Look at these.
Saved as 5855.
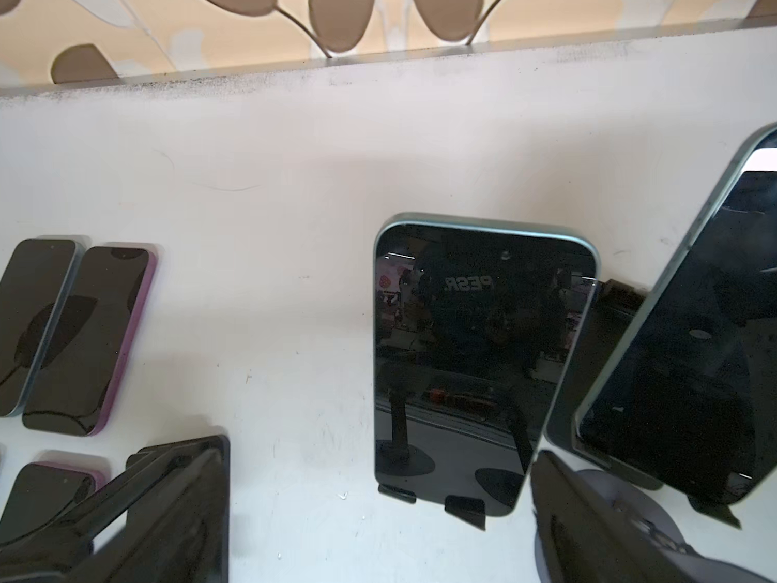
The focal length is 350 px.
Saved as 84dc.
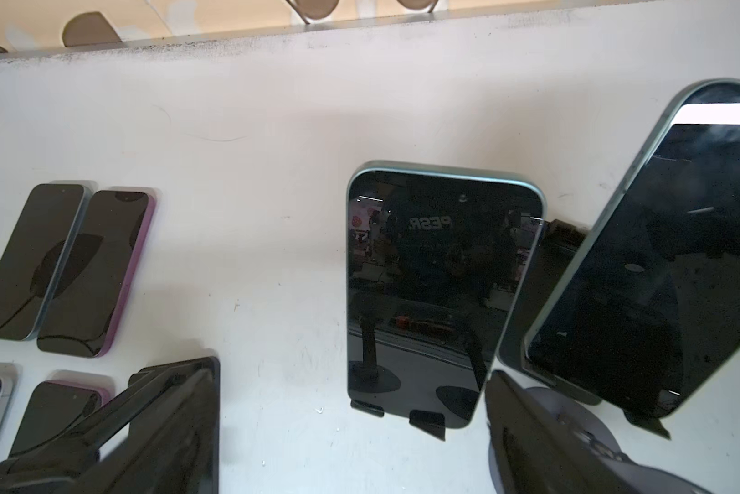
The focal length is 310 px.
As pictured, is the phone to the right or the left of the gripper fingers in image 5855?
Left.
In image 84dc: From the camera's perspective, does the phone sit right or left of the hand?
Left.
